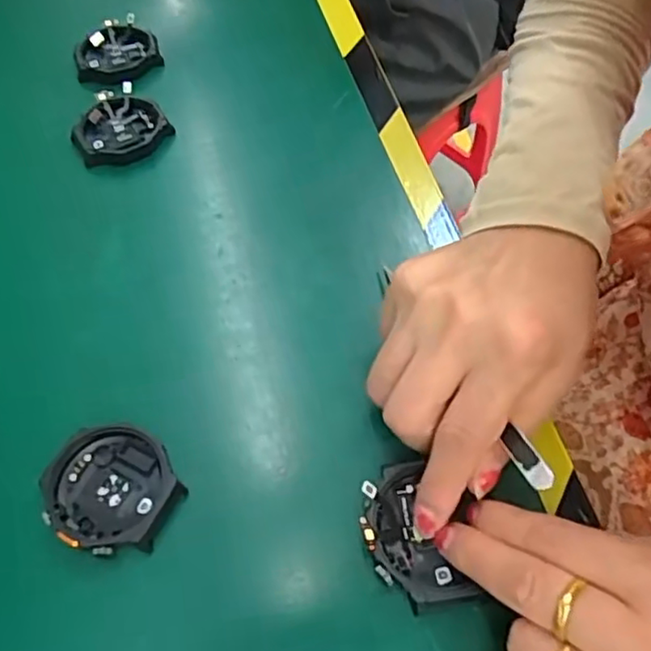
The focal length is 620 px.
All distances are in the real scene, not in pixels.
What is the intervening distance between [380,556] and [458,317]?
0.09 meters

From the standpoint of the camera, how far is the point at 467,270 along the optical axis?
24.9cm

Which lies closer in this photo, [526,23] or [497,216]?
[497,216]

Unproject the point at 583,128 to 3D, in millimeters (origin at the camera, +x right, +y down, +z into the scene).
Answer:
(114, -88, 280)

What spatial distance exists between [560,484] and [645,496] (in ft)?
0.33

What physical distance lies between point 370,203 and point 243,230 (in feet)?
0.24

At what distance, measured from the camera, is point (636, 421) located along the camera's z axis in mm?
336

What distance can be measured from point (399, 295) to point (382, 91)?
17.5cm

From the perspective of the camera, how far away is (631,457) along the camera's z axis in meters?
0.34

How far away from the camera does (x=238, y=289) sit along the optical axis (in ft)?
1.01

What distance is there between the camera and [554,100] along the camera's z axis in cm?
28.7

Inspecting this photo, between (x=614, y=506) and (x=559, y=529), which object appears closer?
(x=559, y=529)

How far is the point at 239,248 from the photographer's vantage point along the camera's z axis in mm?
320

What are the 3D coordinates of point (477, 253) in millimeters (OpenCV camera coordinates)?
(61, -30, 258)

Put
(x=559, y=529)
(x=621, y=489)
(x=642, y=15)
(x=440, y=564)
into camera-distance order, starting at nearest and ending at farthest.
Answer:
(x=559, y=529) < (x=440, y=564) < (x=642, y=15) < (x=621, y=489)

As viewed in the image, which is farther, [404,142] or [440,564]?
[404,142]

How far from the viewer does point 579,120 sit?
0.923 feet

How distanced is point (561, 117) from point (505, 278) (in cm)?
9.3

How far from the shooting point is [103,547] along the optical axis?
233 millimetres

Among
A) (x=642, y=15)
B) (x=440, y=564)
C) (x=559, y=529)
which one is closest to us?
(x=559, y=529)

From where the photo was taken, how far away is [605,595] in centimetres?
19.1

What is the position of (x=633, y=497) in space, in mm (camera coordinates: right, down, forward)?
(157, 88, 333)

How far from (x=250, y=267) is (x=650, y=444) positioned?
0.731ft
